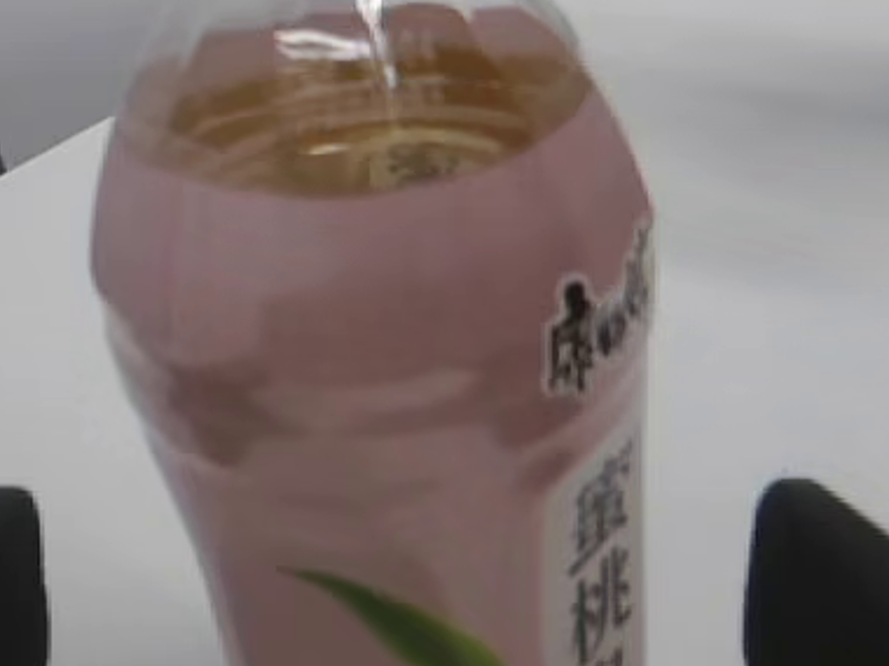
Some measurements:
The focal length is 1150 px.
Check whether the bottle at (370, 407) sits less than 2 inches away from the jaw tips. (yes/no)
Yes.
